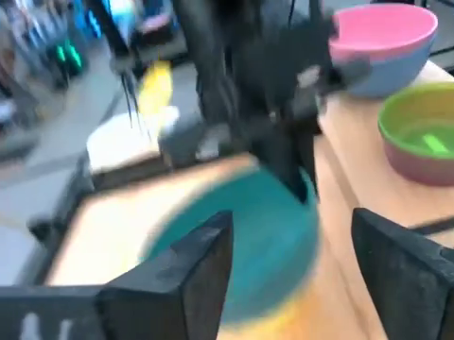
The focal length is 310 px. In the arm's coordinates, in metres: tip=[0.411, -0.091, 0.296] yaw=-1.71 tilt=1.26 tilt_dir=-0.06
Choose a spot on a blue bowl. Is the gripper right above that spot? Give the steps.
Blue bowl: at (394, 71)
Spot straight below the gripper: below the picture
Offset right in the picture: about 0.130 m
Offset up in the picture: about 0.293 m
Picture right, in the arm's axes = (cos(yaw), sin(yaw)) = (cos(-1.71), sin(-1.71)) = (-0.139, -0.990)
Picture up, in the arm's axes = (-sin(yaw), cos(yaw)) = (0.990, -0.139)
Move = offset right * picture right + offset up * picture up = 0.130 * (-0.139, -0.990) + 0.293 * (0.990, -0.139) = (0.272, -0.169) m
Goal = tip + move = (0.411, -0.091) + (0.272, -0.169) = (0.683, -0.260) m
Distance to move = sqrt(0.272^2 + (-0.169)^2) = 0.320 m
Lined up (within 0.02 m)? 0.320 >= 0.02, so no
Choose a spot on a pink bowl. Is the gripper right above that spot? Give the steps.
Pink bowl: at (384, 29)
Spot straight below the gripper: below the picture
Offset right in the picture: about 0.152 m
Offset up in the picture: about 0.408 m
Picture right, in the arm's axes = (cos(yaw), sin(yaw)) = (cos(-1.71), sin(-1.71)) = (-0.139, -0.990)
Picture up, in the arm's axes = (-sin(yaw), cos(yaw)) = (0.990, -0.139)
Move = offset right * picture right + offset up * picture up = 0.152 * (-0.139, -0.990) + 0.408 * (0.990, -0.139) = (0.383, -0.207) m
Goal = tip + move = (0.411, -0.091) + (0.383, -0.207) = (0.794, -0.298) m
Distance to move = sqrt(0.383^2 + (-0.207)^2) = 0.435 m
Lined up (within 0.02 m)? 0.435 >= 0.02, so no
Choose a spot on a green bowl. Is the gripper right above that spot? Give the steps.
Green bowl: at (449, 122)
Spot straight below the gripper: below the picture
Offset right in the picture: about 0.164 m
Offset up in the picture: about 0.219 m
Picture right, in the arm's axes = (cos(yaw), sin(yaw)) = (cos(-1.71), sin(-1.71)) = (-0.139, -0.990)
Picture up, in the arm's axes = (-sin(yaw), cos(yaw)) = (0.990, -0.139)
Move = offset right * picture right + offset up * picture up = 0.164 * (-0.139, -0.990) + 0.219 * (0.990, -0.139) = (0.194, -0.193) m
Goal = tip + move = (0.411, -0.091) + (0.194, -0.193) = (0.605, -0.284) m
Distance to move = sqrt(0.194^2 + (-0.193)^2) = 0.274 m
Lined up (within 0.02 m)? 0.274 >= 0.02, so no
